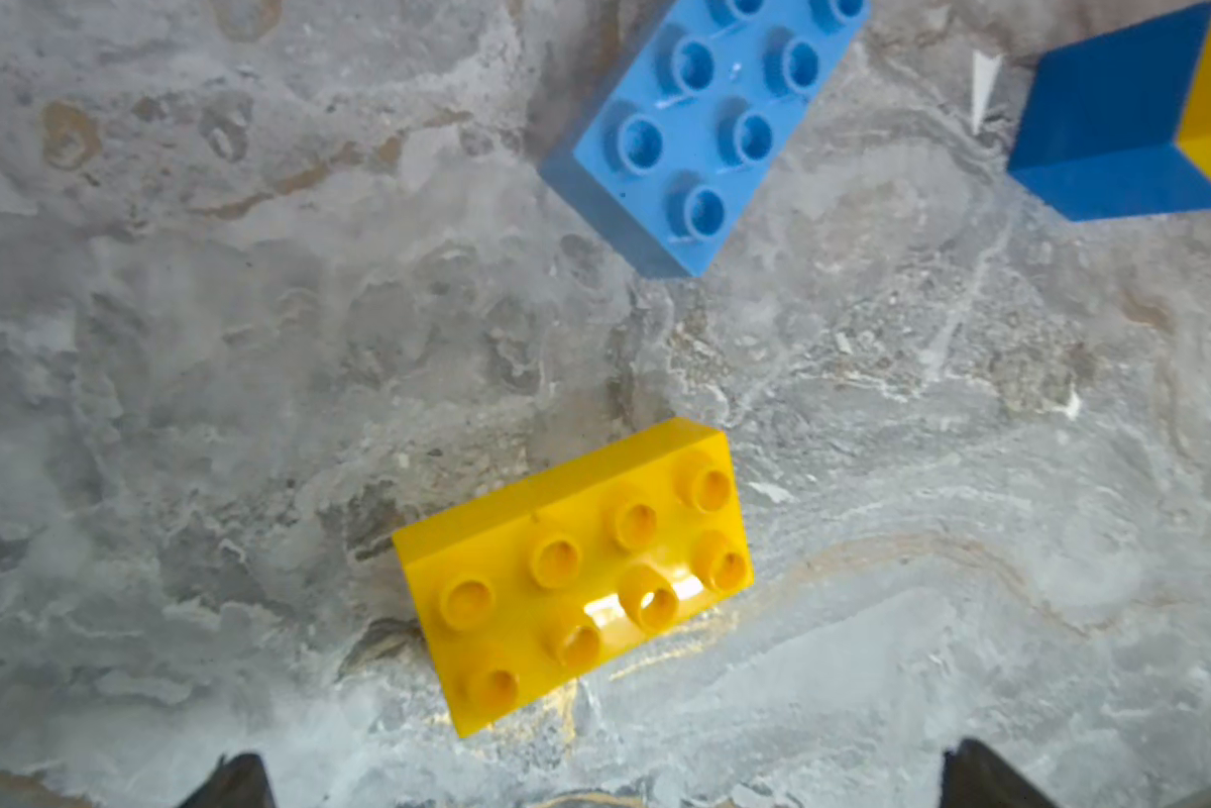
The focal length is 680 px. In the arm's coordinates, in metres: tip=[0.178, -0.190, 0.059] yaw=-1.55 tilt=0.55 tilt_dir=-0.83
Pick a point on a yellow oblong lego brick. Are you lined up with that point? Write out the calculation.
Yellow oblong lego brick: pixel (547, 574)
Spot straight below the gripper: (548, 684)
Error right in the image ≈ 0.000 m
Error up in the image ≈ 0.018 m
Image right, in the arm's axes = (cos(yaw), sin(yaw)) = (cos(-1.55), sin(-1.55)) = (0.021, -1.000)
Image up, in the arm's axes = (-sin(yaw), cos(yaw)) = (1.000, 0.021)
Move = error right · image right + error up · image up = 0.000 · (0.021, -1.000) + 0.018 · (1.000, 0.021) = (0.018, 0.000) m
New position = tip + move = (0.178, -0.190) + (0.018, 0.000) = (0.196, -0.190) m
Distance to move = √(0.018² + 0.000²) = 0.018 m
Lined up (within 0.02 m)? 0.018 < 0.02, so yes
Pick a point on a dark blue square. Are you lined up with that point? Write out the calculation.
Dark blue square: pixel (1099, 158)
Spot straight below the gripper: (548, 684)
Error right in the image ≈ 0.136 m
Error up in the image ≈ 0.092 m
Image right, in the arm's axes = (cos(yaw), sin(yaw)) = (cos(-1.55), sin(-1.55)) = (0.021, -1.000)
Image up, in the arm's axes = (-sin(yaw), cos(yaw)) = (1.000, 0.021)
Move = error right · image right + error up · image up = 0.136 · (0.021, -1.000) + 0.092 · (1.000, 0.021) = (0.095, -0.134) m
New position = tip + move = (0.178, -0.190) + (0.095, -0.134) = (0.273, -0.324) m
Distance to move = √(0.095² + (-0.134)²) = 0.164 m
Lined up (within 0.02 m)? 0.164 ≥ 0.02, so no
